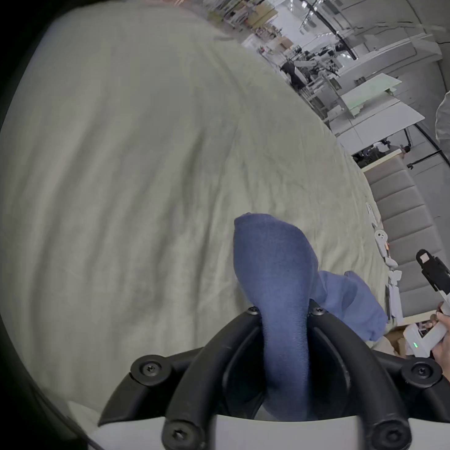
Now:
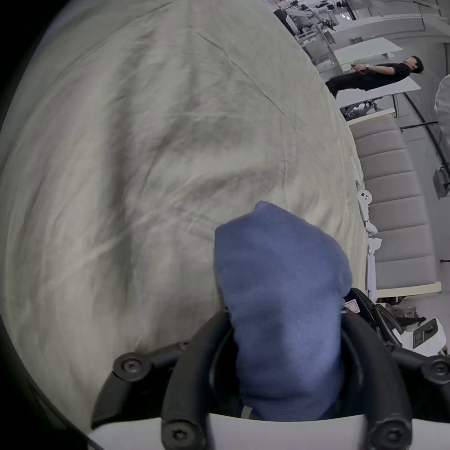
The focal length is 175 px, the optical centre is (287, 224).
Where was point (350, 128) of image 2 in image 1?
[365, 174]
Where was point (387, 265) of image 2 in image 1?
[410, 293]
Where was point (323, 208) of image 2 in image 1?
[340, 250]
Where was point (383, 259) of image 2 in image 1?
[406, 288]
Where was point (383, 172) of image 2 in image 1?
[398, 211]
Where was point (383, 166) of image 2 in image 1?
[397, 205]
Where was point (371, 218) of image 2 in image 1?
[391, 254]
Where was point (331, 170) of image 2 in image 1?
[346, 223]
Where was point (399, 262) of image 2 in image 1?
[420, 289]
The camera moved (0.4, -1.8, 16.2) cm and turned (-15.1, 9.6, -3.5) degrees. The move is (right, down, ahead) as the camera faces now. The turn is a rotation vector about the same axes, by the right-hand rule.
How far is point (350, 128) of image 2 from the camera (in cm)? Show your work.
Same point in image 1: (365, 174)
Lens distortion: too large to triangulate
Estimated depth ≈ 106.5 cm
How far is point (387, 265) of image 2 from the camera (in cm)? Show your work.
Same point in image 1: (410, 293)
Lens distortion: too large to triangulate
Estimated depth ≈ 83.2 cm
